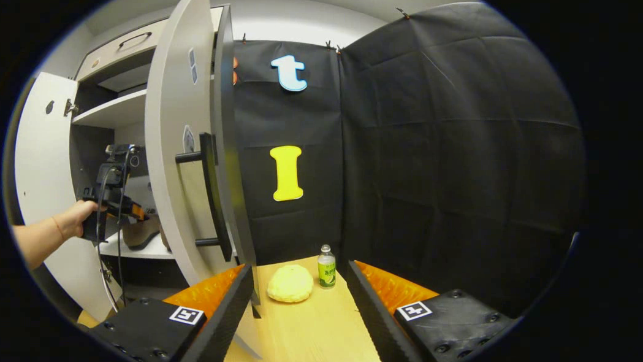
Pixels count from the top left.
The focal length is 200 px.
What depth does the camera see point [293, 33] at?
About 37.1 inches.

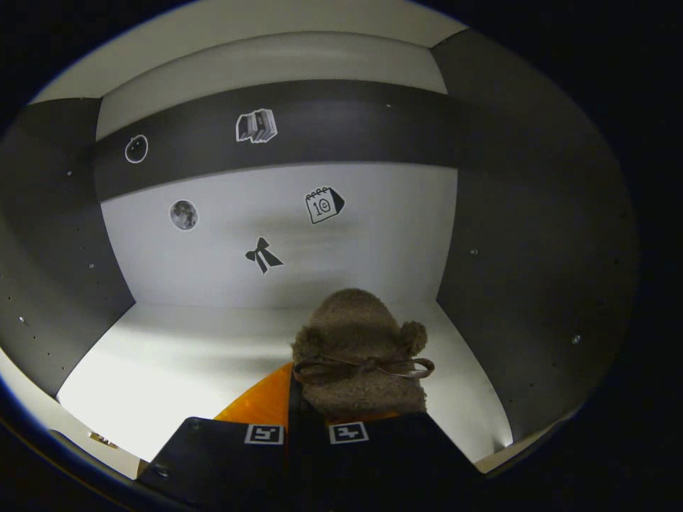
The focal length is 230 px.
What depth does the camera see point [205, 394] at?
About 5.9 inches.

